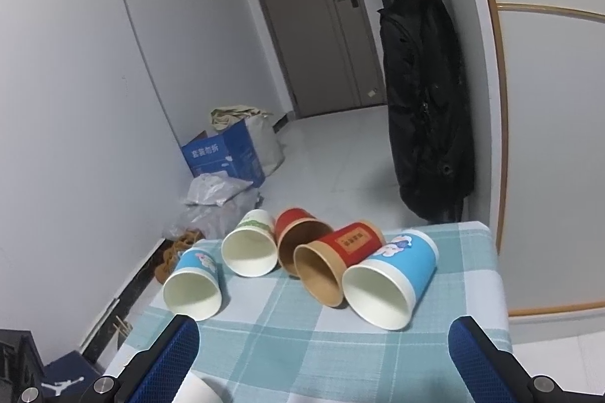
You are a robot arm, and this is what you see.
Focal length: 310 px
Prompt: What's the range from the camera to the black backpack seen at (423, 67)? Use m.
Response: 0.429m.

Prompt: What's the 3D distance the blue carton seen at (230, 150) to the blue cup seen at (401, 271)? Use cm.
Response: 135.3cm.

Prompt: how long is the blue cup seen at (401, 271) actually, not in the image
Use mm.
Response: 97mm.

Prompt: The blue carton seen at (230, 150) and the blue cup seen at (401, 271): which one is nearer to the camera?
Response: The blue cup.

